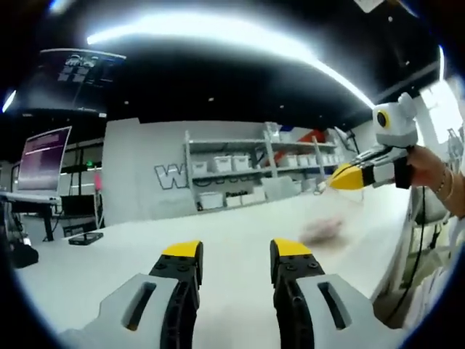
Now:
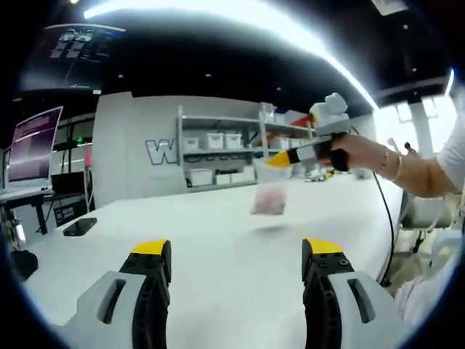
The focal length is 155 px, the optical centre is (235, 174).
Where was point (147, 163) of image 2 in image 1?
[157, 188]
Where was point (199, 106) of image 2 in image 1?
[205, 130]
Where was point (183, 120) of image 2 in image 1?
[190, 144]
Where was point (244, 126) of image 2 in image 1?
[251, 148]
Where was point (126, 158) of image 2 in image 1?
[135, 183]
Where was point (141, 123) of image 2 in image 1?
[149, 149]
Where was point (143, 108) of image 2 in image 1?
[151, 134]
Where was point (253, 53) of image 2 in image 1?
[252, 73]
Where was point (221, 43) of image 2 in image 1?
[220, 66]
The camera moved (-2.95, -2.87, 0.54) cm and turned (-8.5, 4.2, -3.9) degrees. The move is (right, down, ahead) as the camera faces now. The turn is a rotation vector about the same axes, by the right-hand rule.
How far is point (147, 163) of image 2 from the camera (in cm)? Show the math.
Same point in image 1: (157, 188)
Lens distortion: too large to triangulate
Depth ≈ 252.8 cm
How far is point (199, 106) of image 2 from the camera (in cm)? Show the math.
Same point in image 1: (205, 130)
Lens distortion: too large to triangulate
Depth ≈ 308.4 cm
